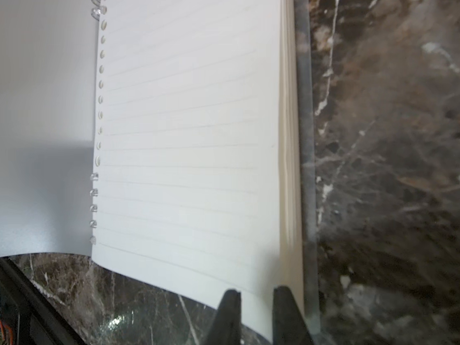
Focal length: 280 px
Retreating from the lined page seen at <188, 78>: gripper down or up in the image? down
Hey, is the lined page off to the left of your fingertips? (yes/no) Yes
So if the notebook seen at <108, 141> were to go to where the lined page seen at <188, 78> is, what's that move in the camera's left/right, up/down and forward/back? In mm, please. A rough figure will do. right: 67; up: 29; back: 50
